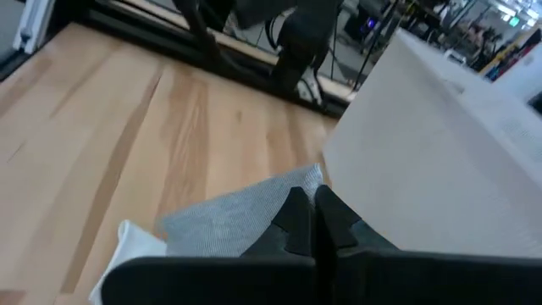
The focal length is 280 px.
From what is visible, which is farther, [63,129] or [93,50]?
[93,50]

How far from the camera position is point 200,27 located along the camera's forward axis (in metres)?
0.437

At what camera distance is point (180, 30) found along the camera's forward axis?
49.8 centimetres

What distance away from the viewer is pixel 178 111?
39.0 centimetres

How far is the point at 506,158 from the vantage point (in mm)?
205

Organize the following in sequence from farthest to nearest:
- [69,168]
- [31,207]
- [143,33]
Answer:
[143,33], [69,168], [31,207]

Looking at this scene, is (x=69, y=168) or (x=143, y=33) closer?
(x=69, y=168)

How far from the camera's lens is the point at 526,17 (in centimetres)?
400.3

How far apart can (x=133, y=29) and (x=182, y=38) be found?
7.8 centimetres

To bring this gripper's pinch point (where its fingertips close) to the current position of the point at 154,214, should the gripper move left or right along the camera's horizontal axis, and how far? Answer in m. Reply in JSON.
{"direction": "left", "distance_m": 0.132}

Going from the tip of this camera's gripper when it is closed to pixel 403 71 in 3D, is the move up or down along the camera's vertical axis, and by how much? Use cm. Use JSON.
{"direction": "up", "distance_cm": 11.7}

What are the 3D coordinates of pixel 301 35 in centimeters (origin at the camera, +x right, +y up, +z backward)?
(4.3, 20.1, -46.8)

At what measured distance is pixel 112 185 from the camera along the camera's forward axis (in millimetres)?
274

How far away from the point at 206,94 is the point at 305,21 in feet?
0.677

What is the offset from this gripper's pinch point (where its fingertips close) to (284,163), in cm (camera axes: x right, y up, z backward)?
(0.2, 0.3, -31.3)

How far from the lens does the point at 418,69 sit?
1.007ft

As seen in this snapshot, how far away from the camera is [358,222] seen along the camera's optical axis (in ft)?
0.247

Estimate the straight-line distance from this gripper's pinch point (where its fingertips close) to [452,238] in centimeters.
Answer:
19.5

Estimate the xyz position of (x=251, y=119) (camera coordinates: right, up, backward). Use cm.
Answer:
(-4.1, 5.5, -45.6)

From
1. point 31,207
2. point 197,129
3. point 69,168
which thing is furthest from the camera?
point 197,129

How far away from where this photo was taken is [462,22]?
4082 millimetres

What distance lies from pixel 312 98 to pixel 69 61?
0.407 meters

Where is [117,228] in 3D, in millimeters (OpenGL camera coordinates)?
(-145, -69, -250)

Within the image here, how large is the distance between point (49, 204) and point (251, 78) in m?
0.363

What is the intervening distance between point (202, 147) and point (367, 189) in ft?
0.724

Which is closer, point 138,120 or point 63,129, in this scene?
point 63,129

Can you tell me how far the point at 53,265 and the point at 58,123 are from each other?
156mm
